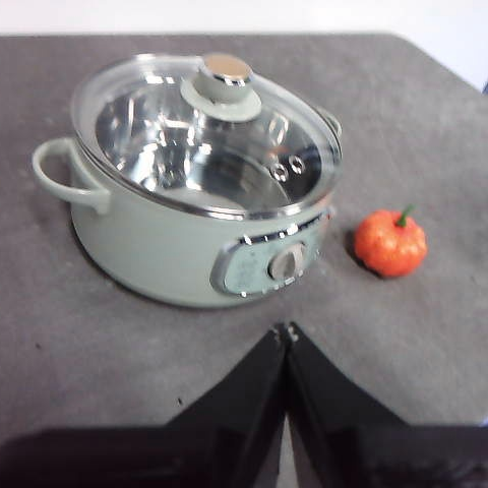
Identify whether the pot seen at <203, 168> is left or right of the gripper in the image.

left

How far must the fingertips go to be at the round knob seen at <288, 264>? (in cm) No need to be exact.

26 cm

